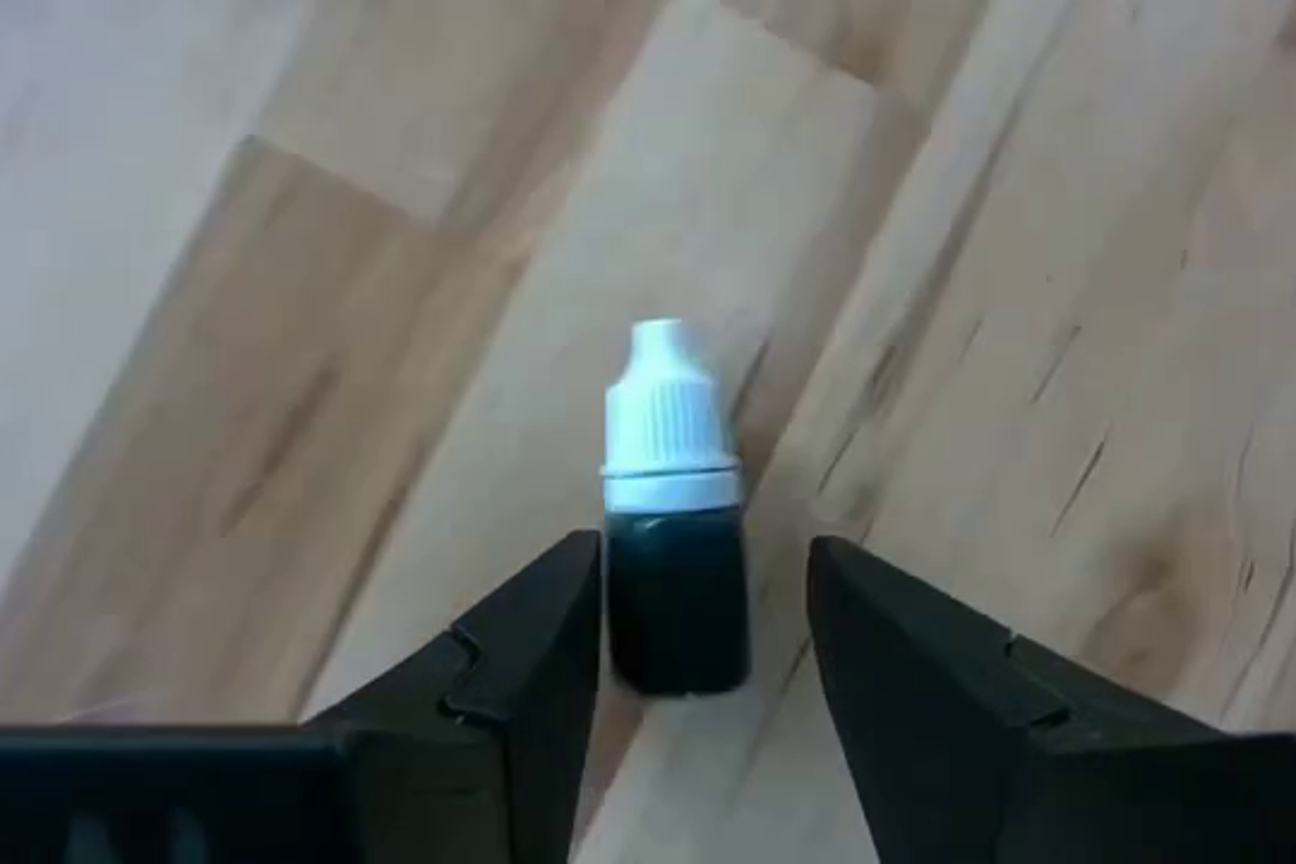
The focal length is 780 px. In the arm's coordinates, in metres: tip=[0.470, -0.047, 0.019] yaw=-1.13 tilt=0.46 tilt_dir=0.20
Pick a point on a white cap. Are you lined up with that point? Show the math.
White cap: at (673, 466)
Going straight down, the gripper lands at: (720, 574)
Error right in the image ~ -0.008 m
Error up in the image ~ 0.015 m
Image right, in the arm's axes = (cos(yaw), sin(yaw)) = (cos(-1.13), sin(-1.13)) = (0.427, -0.904)
Image up, in the arm's axes = (-sin(yaw), cos(yaw)) = (0.904, 0.427)
Move = error right * image right + error up * image up = -0.008 * (0.427, -0.904) + 0.015 * (0.904, 0.427) = (0.010, 0.014) m
Goal = tip + move = (0.470, -0.047) + (0.010, 0.014) = (0.480, -0.033) m
Distance to move = sqrt(0.010**2 + 0.014**2) = 0.017 m
Lined up (within 0.02 m)? 0.017 < 0.02, so yes
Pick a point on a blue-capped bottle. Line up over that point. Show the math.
Blue-capped bottle: at (678, 596)
Going straight down, the gripper lands at: (720, 574)
Error right in the image ~ -0.008 m
Error up in the image ~ -0.002 m
Image right, in the arm's axes = (cos(yaw), sin(yaw)) = (cos(-1.13), sin(-1.13)) = (0.427, -0.904)
Image up, in the arm's axes = (-sin(yaw), cos(yaw)) = (0.904, 0.427)
Move = error right * image right + error up * image up = -0.008 * (0.427, -0.904) + (-0.002) * (0.904, 0.427) = (-0.005, 0.006) m
Goal = tip + move = (0.470, -0.047) + (-0.005, 0.006) = (0.465, -0.041) m
Distance to move = sqrt((-0.005)**2 + 0.006**2) = 0.008 m
Lined up before the move (within 0.02 m)? 0.008 < 0.02, so yes
